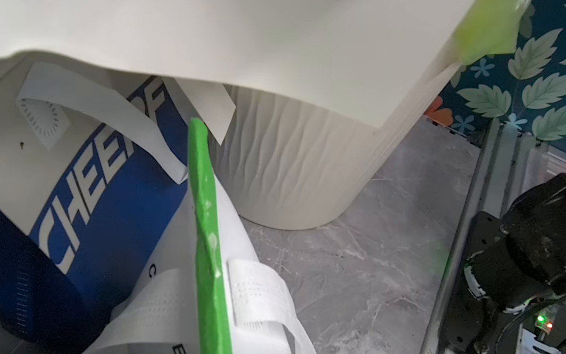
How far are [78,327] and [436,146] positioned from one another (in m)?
0.548

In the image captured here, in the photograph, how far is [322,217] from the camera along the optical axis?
43.0 centimetres

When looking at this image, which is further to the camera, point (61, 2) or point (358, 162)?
point (358, 162)

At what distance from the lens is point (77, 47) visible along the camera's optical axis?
87 mm

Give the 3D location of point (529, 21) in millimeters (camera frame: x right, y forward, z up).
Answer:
(338, 596, 196)

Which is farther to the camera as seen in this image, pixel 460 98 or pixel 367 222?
pixel 460 98

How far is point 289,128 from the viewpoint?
0.319 meters

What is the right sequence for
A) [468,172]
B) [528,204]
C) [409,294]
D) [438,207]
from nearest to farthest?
[528,204] < [409,294] < [438,207] < [468,172]

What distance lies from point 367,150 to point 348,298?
0.151 metres

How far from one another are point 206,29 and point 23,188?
0.406 ft

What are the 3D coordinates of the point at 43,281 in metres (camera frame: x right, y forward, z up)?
(-0.148, 0.196, -0.060)

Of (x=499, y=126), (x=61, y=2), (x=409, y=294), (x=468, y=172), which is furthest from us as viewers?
(x=499, y=126)

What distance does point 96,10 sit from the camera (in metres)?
0.086

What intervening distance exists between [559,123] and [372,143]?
0.460 metres

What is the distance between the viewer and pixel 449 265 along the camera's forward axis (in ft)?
1.494

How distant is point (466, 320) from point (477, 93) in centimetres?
40.3

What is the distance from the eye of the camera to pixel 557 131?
65.6cm

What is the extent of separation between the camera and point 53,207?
0.170m

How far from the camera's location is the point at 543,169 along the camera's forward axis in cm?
62.0

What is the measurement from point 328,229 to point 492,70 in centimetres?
40.0

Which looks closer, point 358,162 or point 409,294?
point 358,162

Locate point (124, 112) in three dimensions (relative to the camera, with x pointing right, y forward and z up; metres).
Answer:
(-0.096, 0.209, 0.036)

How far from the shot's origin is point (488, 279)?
1.315 feet
